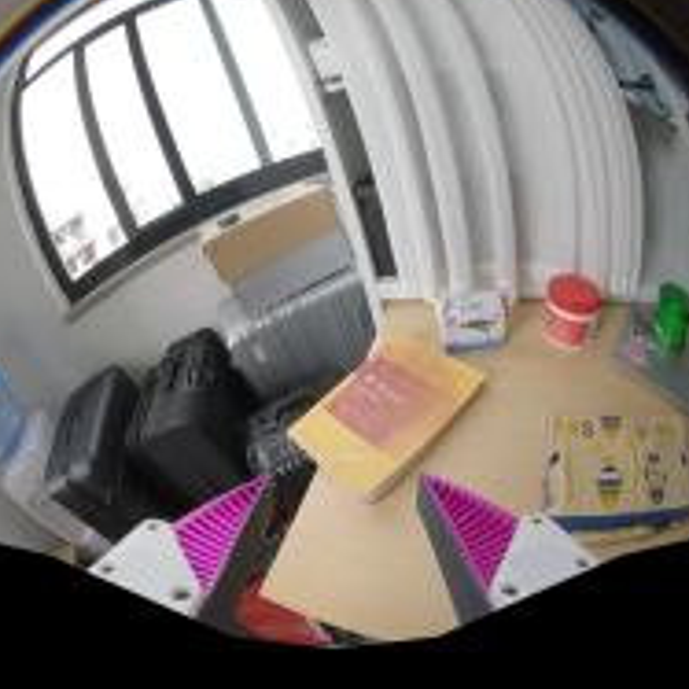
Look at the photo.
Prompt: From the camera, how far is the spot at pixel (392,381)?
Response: 44.5cm

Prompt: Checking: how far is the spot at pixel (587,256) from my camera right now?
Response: 39.6cm

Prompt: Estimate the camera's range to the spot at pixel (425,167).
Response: 40.7cm

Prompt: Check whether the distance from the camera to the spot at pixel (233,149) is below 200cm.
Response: yes

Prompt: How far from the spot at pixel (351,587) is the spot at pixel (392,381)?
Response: 27.6cm

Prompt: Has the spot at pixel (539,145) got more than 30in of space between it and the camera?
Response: no

